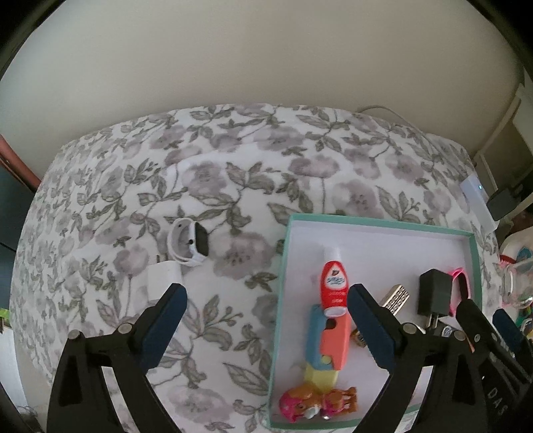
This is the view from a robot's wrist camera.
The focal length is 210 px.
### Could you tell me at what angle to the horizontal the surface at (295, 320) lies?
around 1°

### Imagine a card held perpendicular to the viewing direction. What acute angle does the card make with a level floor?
around 26°

